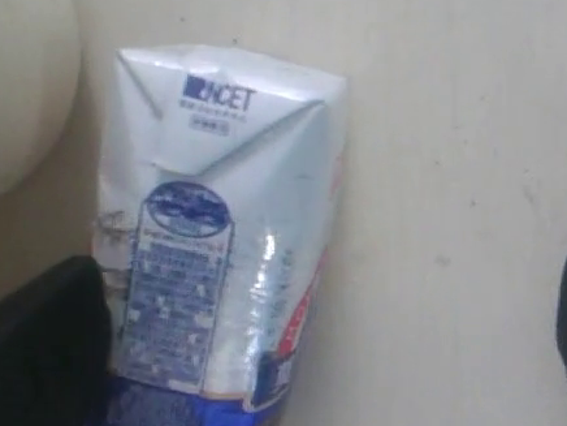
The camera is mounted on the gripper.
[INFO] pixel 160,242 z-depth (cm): 12.6
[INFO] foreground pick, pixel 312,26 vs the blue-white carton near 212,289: blue-white carton near 212,289
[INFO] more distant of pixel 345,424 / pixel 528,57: pixel 345,424
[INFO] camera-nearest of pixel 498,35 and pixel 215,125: pixel 215,125
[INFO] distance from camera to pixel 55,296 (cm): 10.5
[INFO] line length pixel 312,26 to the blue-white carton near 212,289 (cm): 8.2
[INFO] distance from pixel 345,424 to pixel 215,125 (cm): 11.5
